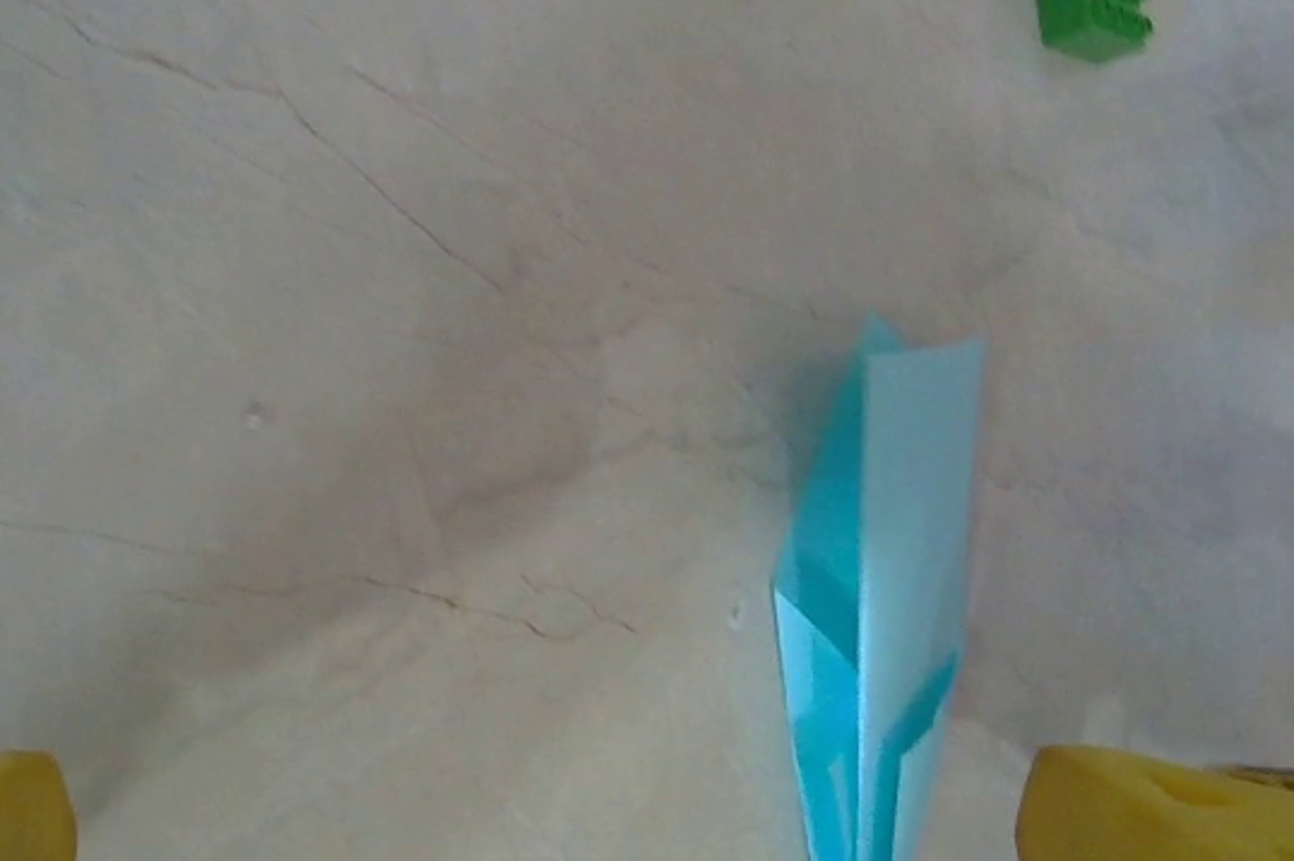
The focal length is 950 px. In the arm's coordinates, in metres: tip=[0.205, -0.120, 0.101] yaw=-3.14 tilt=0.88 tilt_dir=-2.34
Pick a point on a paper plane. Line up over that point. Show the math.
Paper plane: at (874, 655)
Spot straight below the gripper: (204, 706)
Error right in the image ≈ 0.166 m
Error up in the image ≈ 0.000 m
Image right, in the arm's axes = (cos(yaw), sin(yaw)) = (cos(-3.14), sin(-3.14)) = (-1.000, -0.002)
Image up, in the arm's axes = (-sin(yaw), cos(yaw)) = (0.002, -1.000)
Move = error right × image right + error up × image up = 0.166 × (-1.000, -0.002) + 0.000 × (0.002, -1.000) = (-0.166, 0.000) m
New position = tip + move = (0.205, -0.120) + (-0.166, 0.000) = (0.039, -0.120) m
Length of the move = √((-0.166)² + 0.000²) = 0.166 m
Lined up to begin with (within 0.02 m)? 0.166 ≥ 0.02, so no
